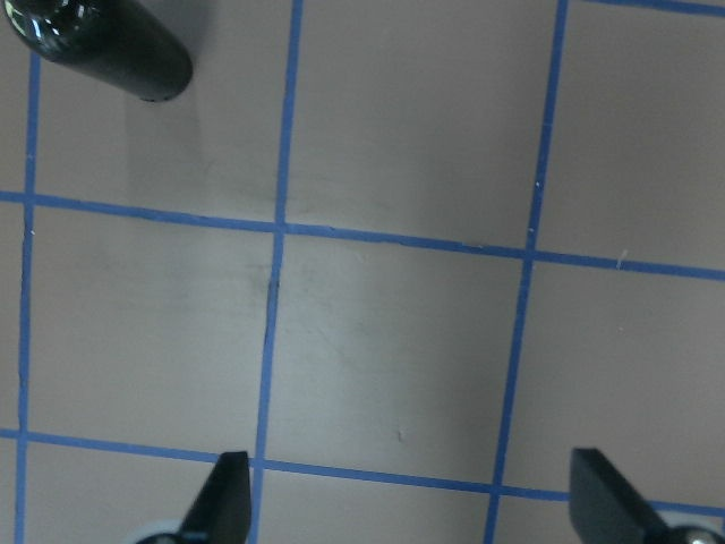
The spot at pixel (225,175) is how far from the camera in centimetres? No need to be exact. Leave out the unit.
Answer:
50
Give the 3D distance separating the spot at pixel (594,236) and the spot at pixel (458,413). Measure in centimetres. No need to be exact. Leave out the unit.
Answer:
22
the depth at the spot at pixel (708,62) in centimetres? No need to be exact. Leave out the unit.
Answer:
48
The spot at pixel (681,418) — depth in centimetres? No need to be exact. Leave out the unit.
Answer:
52
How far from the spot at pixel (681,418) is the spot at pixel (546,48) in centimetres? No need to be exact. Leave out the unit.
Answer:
38
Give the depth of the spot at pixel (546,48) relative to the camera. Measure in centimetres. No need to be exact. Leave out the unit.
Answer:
48
